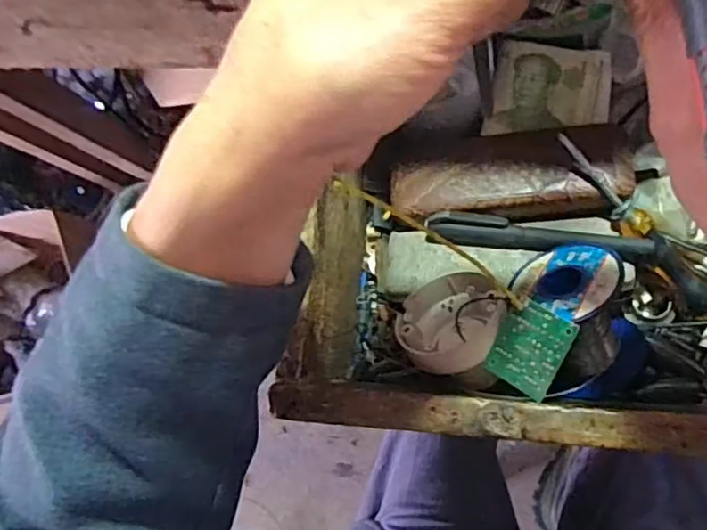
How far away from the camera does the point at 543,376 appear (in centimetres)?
31.5

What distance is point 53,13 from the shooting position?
49.2 cm

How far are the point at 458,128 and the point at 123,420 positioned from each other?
27.7cm

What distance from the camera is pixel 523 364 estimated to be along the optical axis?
324mm

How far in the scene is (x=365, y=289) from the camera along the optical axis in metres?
0.440

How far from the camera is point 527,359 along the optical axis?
12.71 inches

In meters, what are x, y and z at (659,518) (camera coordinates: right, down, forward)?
(0.246, 0.205, 0.481)

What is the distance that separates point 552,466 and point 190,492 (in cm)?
70.1

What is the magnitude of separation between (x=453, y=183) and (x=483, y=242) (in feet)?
0.135

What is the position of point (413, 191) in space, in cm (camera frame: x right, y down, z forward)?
(3.9, -4.4, 40.9)

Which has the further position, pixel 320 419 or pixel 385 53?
pixel 320 419

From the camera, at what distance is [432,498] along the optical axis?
1.723ft

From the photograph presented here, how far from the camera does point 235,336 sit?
0.249 m

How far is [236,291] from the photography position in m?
0.240

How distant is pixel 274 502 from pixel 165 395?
934mm

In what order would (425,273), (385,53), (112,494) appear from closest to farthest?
1. (385,53)
2. (112,494)
3. (425,273)

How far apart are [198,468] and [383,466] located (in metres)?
0.323

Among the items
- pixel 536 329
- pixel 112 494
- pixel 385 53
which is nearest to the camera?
pixel 385 53

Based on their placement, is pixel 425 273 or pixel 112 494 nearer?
pixel 112 494

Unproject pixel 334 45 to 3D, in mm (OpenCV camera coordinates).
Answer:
(-4, -59, 188)

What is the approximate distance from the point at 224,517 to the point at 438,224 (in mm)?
204

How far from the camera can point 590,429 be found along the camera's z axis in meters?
0.297

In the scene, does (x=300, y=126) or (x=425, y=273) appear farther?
(x=425, y=273)
